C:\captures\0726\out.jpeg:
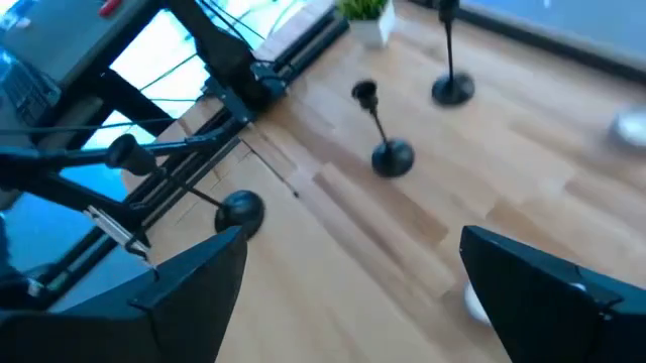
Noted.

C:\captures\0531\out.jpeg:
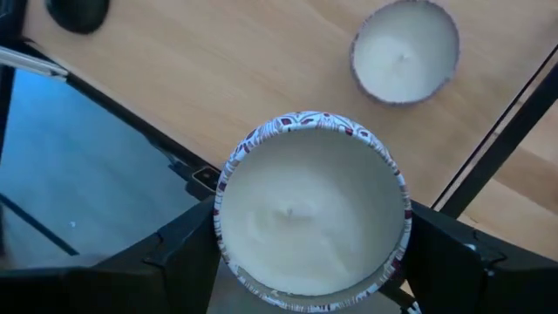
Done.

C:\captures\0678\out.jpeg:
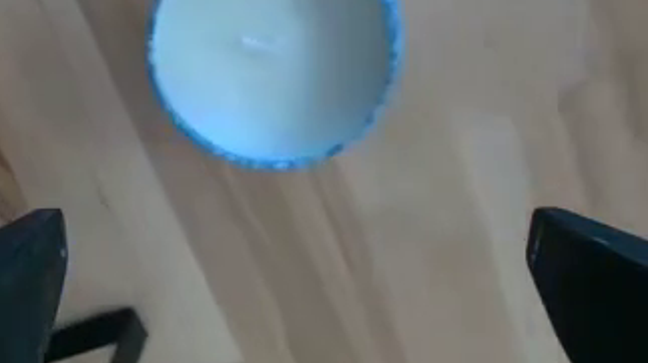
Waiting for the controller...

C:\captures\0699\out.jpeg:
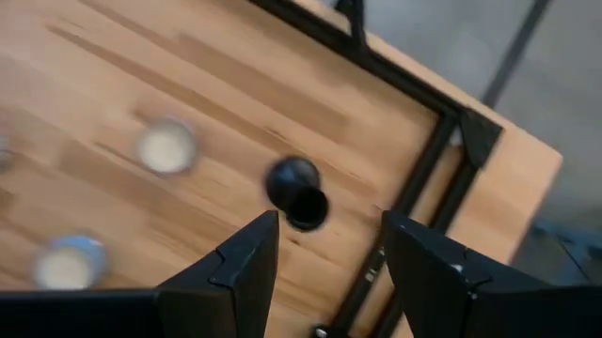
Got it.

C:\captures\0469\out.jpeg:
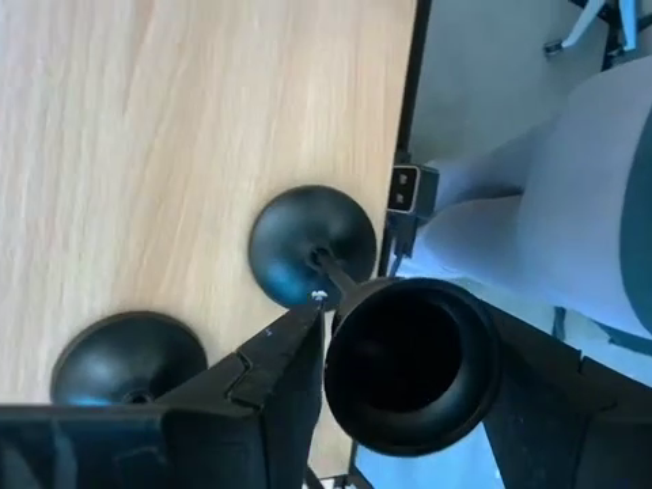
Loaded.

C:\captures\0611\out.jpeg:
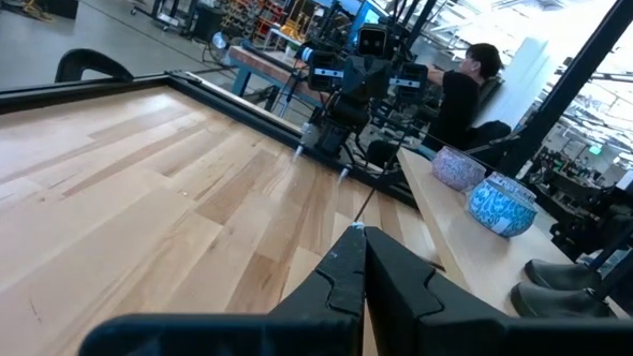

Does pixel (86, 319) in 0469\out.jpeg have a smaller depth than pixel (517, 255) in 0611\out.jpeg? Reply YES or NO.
YES

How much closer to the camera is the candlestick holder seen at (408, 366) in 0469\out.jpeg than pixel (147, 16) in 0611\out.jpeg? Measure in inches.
176.3 inches

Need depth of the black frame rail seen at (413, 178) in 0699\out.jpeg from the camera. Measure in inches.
15.4 inches

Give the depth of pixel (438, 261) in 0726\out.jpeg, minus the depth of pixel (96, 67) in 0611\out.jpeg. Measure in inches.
-7.1 inches

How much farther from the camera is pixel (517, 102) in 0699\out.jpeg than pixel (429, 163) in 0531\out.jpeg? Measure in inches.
47.3 inches

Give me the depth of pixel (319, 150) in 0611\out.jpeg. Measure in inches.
31.3 inches

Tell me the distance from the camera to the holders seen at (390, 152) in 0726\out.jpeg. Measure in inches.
20.7 inches

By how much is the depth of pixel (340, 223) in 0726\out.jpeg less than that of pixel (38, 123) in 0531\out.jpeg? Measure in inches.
38.4 inches

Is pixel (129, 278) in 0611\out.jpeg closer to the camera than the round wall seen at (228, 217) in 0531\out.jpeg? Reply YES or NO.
NO

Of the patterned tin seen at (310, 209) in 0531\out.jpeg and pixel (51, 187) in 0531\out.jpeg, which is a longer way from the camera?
Pixel (51, 187) in 0531\out.jpeg

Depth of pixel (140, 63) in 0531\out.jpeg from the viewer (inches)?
9.8 inches

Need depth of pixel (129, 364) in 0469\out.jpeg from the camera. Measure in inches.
8.0 inches

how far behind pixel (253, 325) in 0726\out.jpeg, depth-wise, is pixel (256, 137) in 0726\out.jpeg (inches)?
13.3 inches

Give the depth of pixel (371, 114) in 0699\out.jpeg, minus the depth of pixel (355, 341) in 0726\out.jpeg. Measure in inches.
3.4 inches

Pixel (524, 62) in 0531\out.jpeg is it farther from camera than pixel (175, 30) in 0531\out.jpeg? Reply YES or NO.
NO

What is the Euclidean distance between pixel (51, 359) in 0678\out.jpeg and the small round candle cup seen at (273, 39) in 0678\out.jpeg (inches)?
5.6 inches

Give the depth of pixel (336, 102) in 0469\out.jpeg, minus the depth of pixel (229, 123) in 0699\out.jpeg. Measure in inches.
-4.6 inches

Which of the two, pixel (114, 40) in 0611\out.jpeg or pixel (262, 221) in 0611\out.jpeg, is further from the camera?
Pixel (114, 40) in 0611\out.jpeg

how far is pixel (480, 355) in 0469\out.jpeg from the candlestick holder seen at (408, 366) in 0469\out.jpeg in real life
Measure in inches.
0.5 inches

